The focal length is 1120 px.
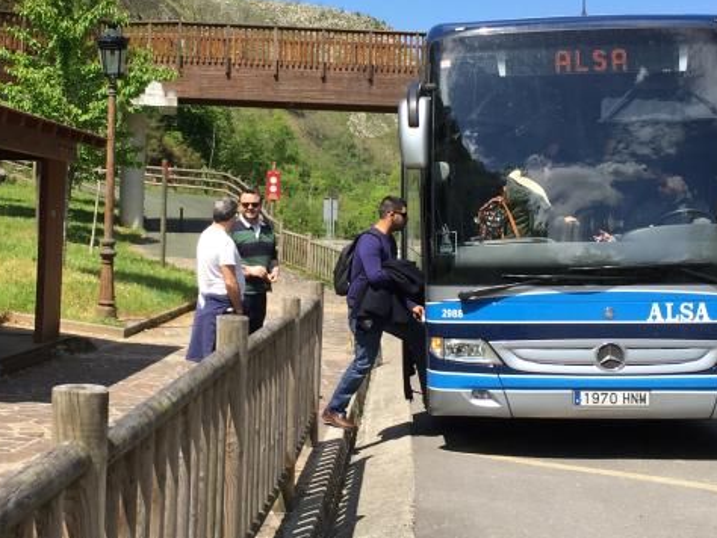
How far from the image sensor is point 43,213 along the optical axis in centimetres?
1310

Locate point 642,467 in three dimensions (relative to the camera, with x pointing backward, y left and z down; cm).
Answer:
(-827, -202, 141)

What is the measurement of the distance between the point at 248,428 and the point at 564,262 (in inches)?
142

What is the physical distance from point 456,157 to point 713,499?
9.35 feet

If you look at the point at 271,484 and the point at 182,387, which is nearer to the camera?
the point at 182,387

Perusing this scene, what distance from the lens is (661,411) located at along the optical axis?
8082 mm

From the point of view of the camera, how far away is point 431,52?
27.8 ft

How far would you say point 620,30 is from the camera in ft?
27.5

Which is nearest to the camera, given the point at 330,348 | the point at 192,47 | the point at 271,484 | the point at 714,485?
the point at 271,484

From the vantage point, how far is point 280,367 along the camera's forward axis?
618 centimetres

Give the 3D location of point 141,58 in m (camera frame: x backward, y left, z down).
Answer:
(-25.68, 5.08, -4.93)

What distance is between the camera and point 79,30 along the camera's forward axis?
81.7 feet

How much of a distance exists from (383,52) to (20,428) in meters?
23.8

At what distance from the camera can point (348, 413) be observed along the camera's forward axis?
33.5 feet

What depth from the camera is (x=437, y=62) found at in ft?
27.6

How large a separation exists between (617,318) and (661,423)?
8.27 feet

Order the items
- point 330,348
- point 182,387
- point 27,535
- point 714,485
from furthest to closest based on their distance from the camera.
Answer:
1. point 330,348
2. point 714,485
3. point 182,387
4. point 27,535

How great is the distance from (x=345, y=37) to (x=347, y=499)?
82.2 ft

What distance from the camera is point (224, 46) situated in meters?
31.7

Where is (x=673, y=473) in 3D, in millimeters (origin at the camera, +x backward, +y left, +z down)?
(-8048, -2177, 1414)

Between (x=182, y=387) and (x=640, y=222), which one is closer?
(x=182, y=387)

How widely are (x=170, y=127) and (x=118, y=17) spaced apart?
46.7 meters

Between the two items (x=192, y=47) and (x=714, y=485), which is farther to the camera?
(x=192, y=47)
